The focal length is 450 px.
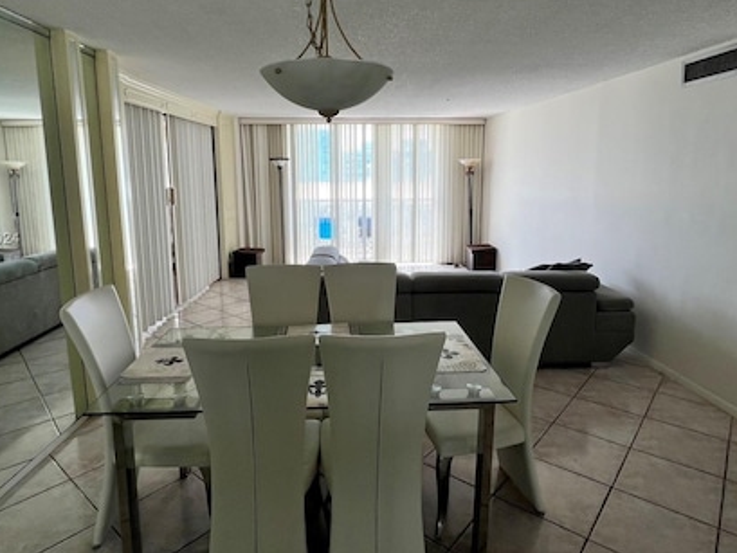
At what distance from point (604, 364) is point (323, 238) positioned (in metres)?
4.28

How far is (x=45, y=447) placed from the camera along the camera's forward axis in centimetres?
250

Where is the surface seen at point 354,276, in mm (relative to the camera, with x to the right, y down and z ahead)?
(-86, -15, 2610)

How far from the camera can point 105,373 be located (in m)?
1.82

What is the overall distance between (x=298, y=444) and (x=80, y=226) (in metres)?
2.04

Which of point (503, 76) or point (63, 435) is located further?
point (503, 76)

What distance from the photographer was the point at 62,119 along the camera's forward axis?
2.45 m

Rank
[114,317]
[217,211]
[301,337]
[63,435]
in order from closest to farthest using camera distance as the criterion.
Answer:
1. [301,337]
2. [114,317]
3. [63,435]
4. [217,211]

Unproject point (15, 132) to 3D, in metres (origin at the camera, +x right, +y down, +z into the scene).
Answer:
(-1.90, -0.78, 2.32)

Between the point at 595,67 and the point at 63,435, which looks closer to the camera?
the point at 63,435

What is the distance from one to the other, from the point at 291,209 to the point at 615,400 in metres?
4.90

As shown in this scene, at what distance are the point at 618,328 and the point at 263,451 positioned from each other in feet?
9.45

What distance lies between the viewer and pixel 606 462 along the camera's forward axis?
2.39m

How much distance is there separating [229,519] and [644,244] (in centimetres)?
339

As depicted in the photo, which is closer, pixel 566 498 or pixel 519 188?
pixel 566 498

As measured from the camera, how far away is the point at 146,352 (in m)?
2.11

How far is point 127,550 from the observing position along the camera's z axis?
1.69 metres

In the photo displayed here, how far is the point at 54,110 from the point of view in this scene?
243cm

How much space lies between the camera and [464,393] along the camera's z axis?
1.67m

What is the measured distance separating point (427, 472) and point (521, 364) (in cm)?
82

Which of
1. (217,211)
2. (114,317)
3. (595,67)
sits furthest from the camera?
(217,211)

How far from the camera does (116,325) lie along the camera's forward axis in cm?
203

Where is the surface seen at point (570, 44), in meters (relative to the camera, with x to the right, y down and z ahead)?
(1.24, -1.44, 2.64)
